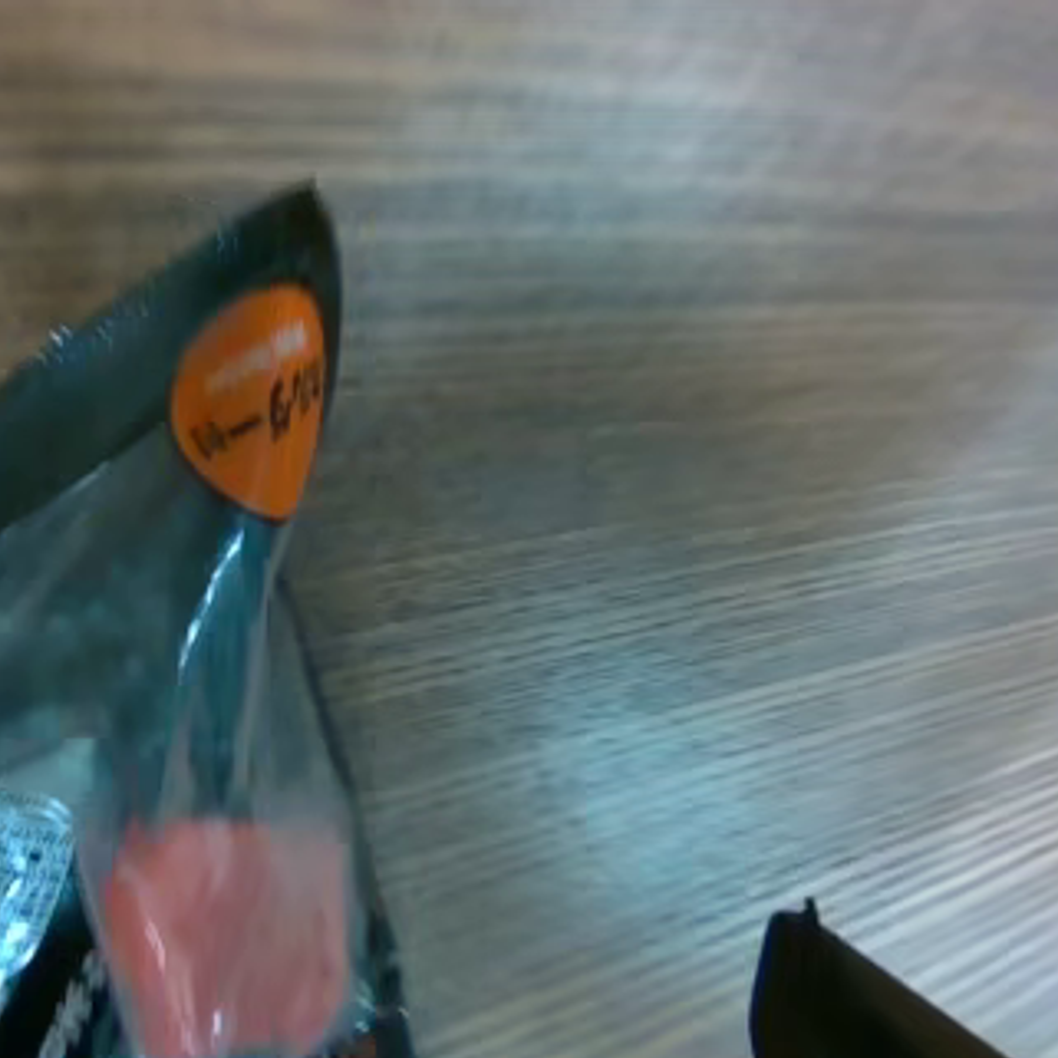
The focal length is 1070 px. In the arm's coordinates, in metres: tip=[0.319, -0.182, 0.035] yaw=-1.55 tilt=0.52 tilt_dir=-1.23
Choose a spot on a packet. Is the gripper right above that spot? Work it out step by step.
Packet: at (28, 660)
Where the gripper would land: (191, 764)
Error right in the image ≈ -0.020 m
Error up in the image ≈ 0.020 m
Image right, in the arm's axes = (cos(yaw), sin(yaw)) = (cos(-1.55), sin(-1.55)) = (0.021, -1.000)
Image up, in the arm's axes = (-sin(yaw), cos(yaw)) = (1.000, 0.021)
Move = error right · image right + error up · image up = -0.020 · (0.021, -1.000) + 0.020 · (1.000, 0.021) = (0.020, 0.020) m
Target = tip + move = (0.319, -0.182) + (0.020, 0.020) = (0.339, -0.162) m
Distance to move = √(0.020² + 0.020²) = 0.028 m
Lined up (within 0.02 m)? 0.028 ≥ 0.02, so no
